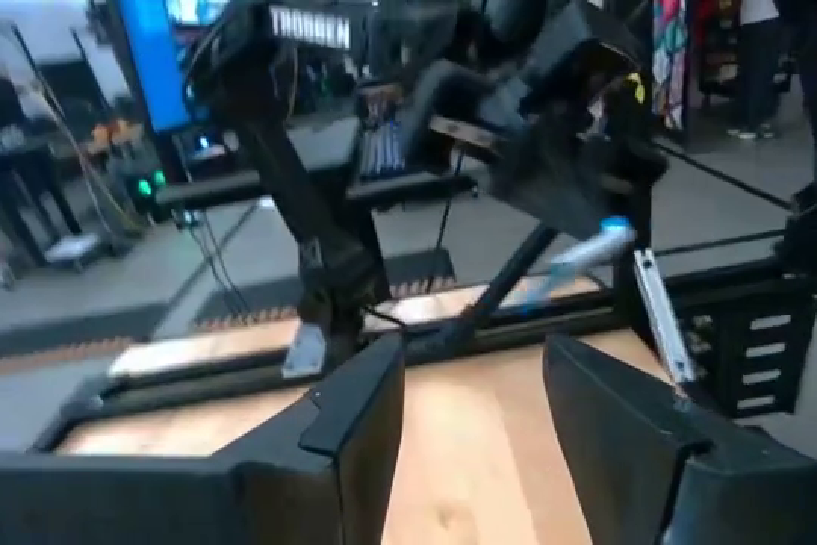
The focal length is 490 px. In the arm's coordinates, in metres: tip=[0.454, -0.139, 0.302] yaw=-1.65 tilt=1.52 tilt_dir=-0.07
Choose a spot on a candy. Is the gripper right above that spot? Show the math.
Candy: at (598, 239)
Where the gripper would land: below the image
Error right in the image ≈ 0.071 m
Error up in the image ≈ 0.151 m
Image right, in the arm's axes = (cos(yaw), sin(yaw)) = (cos(-1.65), sin(-1.65)) = (-0.079, -0.997)
Image up, in the arm's axes = (-sin(yaw), cos(yaw)) = (0.997, -0.079)
Move = error right × image right + error up × image up = 0.071 × (-0.079, -0.997) + 0.151 × (0.997, -0.079) = (0.145, -0.083) m
New position = tip + move = (0.454, -0.139) + (0.145, -0.083) = (0.599, -0.222) m
Distance to move = √(0.145² + (-0.083)²) = 0.167 m
Lined up (within 0.02 m)? 0.167 ≥ 0.02, so no
